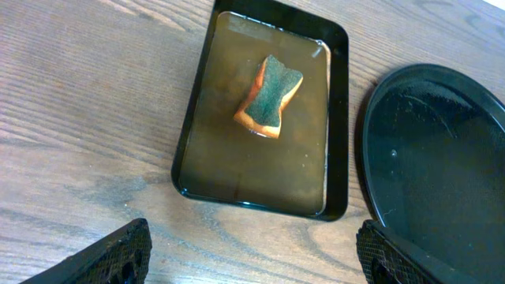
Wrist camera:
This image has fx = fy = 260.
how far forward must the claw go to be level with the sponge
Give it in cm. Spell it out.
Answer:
Twenty-four centimetres
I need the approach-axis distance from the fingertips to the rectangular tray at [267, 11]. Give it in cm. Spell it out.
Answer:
Thirty-two centimetres
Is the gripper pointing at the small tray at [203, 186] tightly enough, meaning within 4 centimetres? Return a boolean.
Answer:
False
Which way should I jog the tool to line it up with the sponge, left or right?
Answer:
Right
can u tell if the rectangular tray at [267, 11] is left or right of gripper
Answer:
Right
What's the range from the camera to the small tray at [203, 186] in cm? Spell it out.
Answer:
Twenty-seven centimetres
